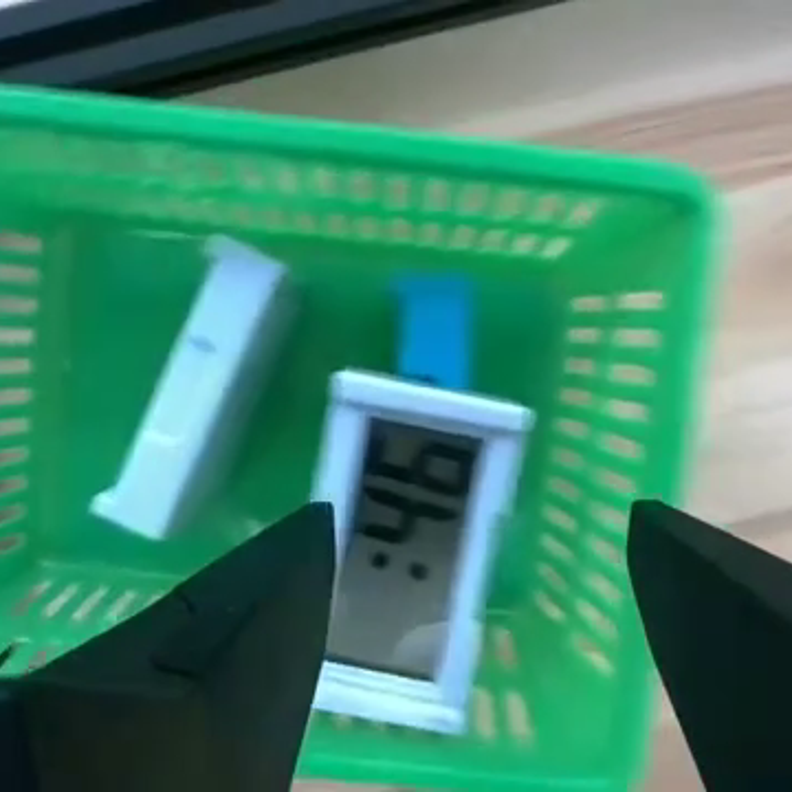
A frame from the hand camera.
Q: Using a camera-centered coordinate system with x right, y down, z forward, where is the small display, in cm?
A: (-0.1, 2.5, 12.9)
